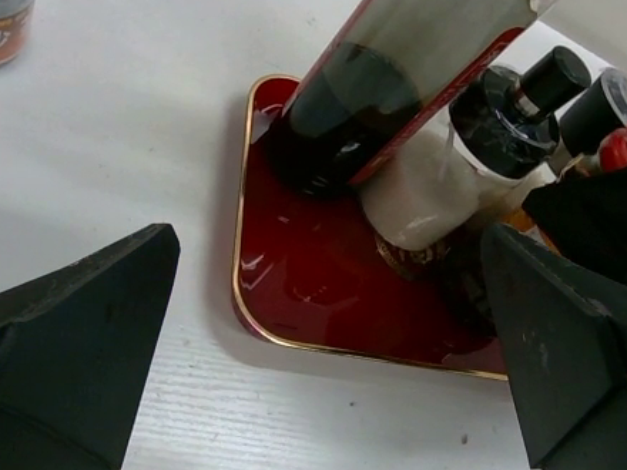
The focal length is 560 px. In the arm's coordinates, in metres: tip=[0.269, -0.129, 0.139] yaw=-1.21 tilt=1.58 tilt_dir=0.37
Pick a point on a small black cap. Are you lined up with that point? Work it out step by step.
Small black cap: pixel (559, 77)
Where the gripper would land if lowered straight down: (169, 378)
Gap right in the image ≈ 0.109 m
Gap up in the image ≈ 0.113 m
Image right, in the arm's axes = (cos(yaw), sin(yaw)) = (cos(-1.21), sin(-1.21)) = (0.353, -0.936)
Image up, in the arm's axes = (-sin(yaw), cos(yaw)) = (0.936, 0.353)
Move = gap right * image right + gap up * image up = 0.109 * (0.353, -0.936) + 0.113 * (0.936, 0.353) = (0.144, -0.062) m
Goal = tip + move = (0.269, -0.129) + (0.144, -0.062) = (0.413, -0.191) m
Distance to move = sqrt(0.144^2 + (-0.062)^2) = 0.157 m
Lined up (within 0.02 m)? 0.157 >= 0.02, so no
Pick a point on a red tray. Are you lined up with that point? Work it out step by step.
Red tray: pixel (315, 286)
Where the gripper would land if lowered straight down: (169, 378)
Gap right in the image ≈ 0.065 m
Gap up in the image ≈ 0.059 m
Image right, in the arm's axes = (cos(yaw), sin(yaw)) = (cos(-1.21), sin(-1.21)) = (0.353, -0.936)
Image up, in the arm's axes = (-sin(yaw), cos(yaw)) = (0.936, 0.353)
Move = gap right * image right + gap up * image up = 0.065 * (0.353, -0.936) + 0.059 * (0.936, 0.353) = (0.078, -0.040) m
Goal = tip + move = (0.269, -0.129) + (0.078, -0.040) = (0.347, -0.169) m
Distance to move = sqrt(0.078^2 + (-0.040)^2) = 0.088 m
Lined up (within 0.02 m)? 0.088 >= 0.02, so no
